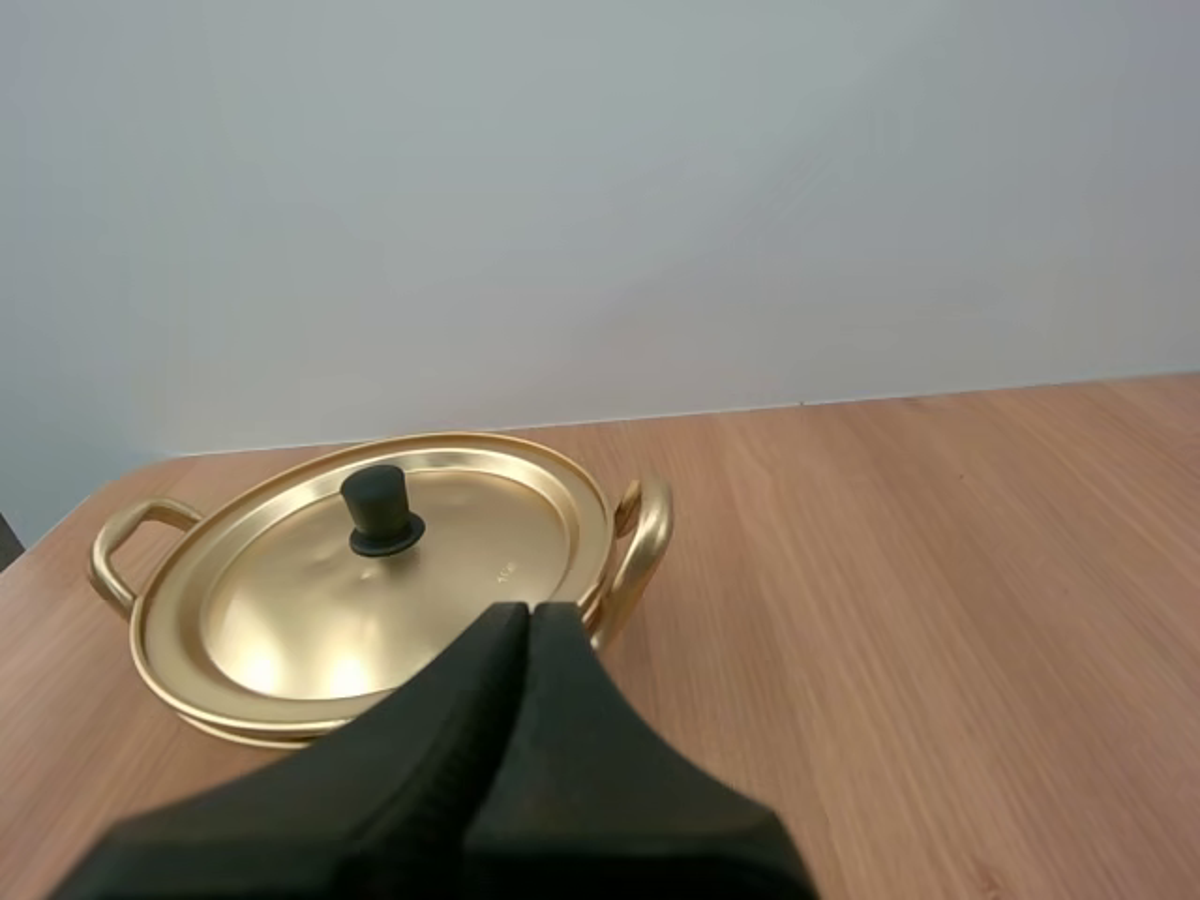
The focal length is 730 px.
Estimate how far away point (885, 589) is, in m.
0.334
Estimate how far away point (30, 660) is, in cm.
34.1
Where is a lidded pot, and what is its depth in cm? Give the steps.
Location: (284, 627)
Opposite edges: (129, 648), (672, 507)
Apparent size = √((672 − 129)² + (648 − 507)²) = 561 px
True size ≈ 17.6 cm
Distance from the camera = focal length × true size ÷ apparent size = 730 × 17.6 ÷ 561 = 22.9 cm
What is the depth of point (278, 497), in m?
0.296
